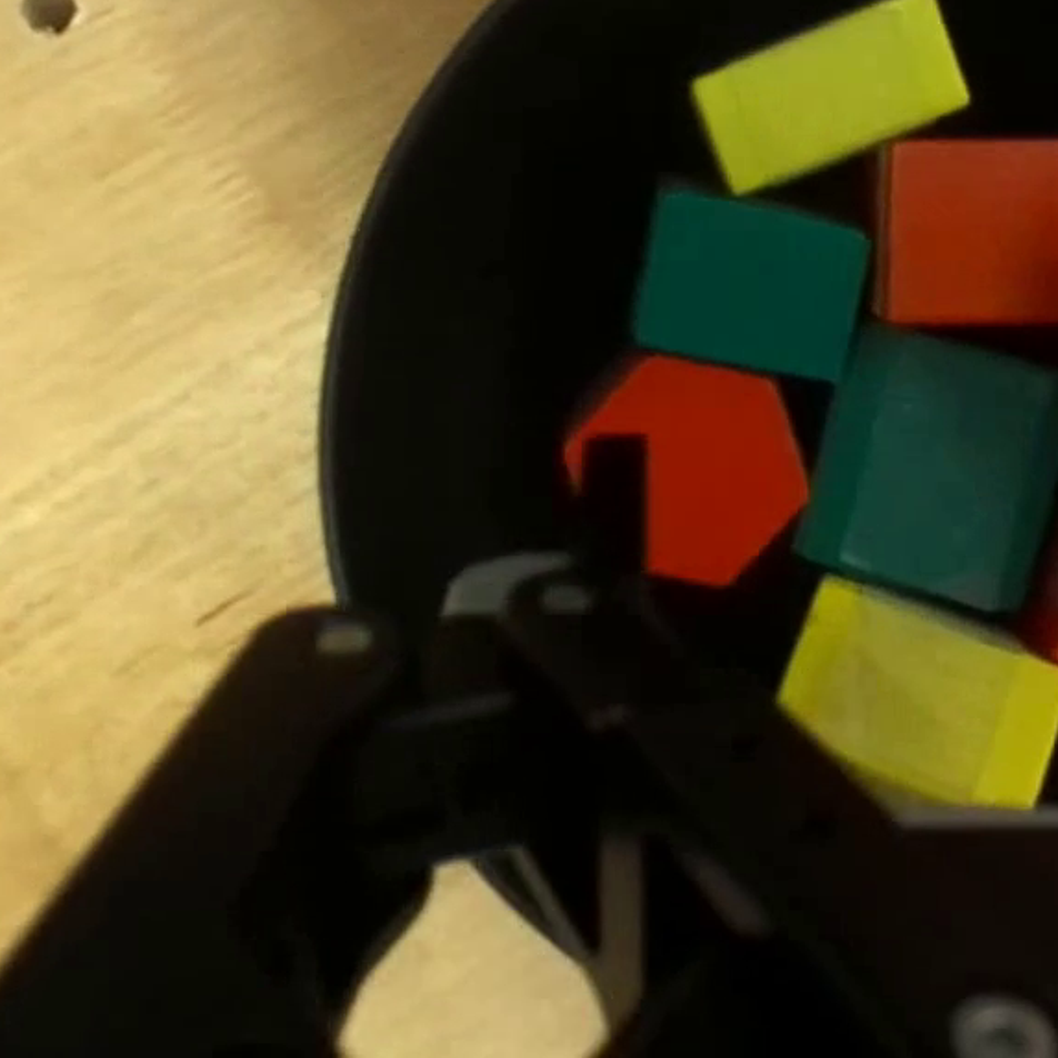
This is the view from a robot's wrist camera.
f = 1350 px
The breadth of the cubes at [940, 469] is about 37 mm.
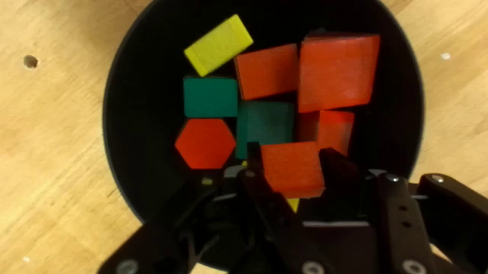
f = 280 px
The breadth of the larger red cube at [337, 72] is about 45 mm.
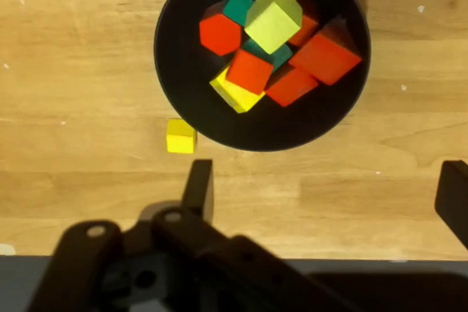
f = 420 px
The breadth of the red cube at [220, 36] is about 35 mm.
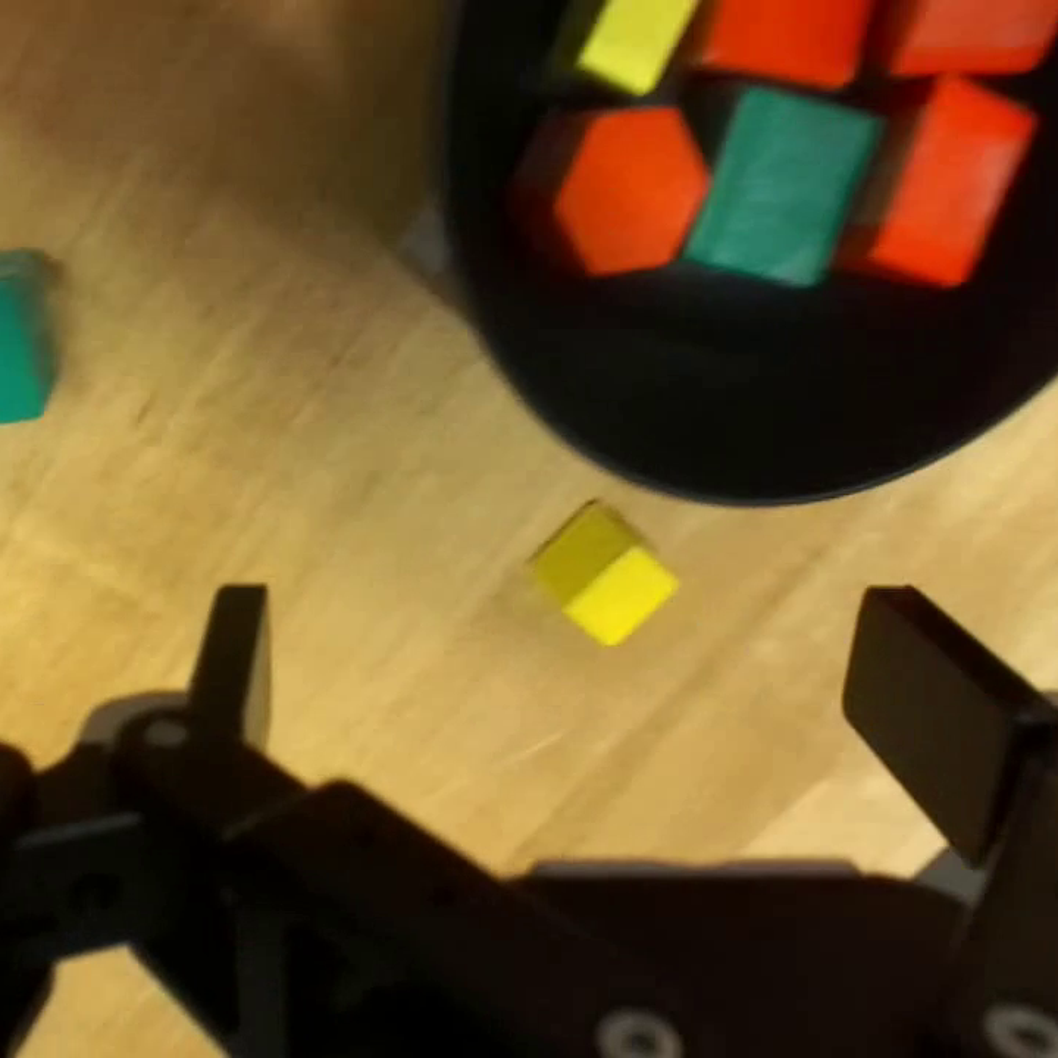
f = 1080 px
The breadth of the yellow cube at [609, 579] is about 37 mm.
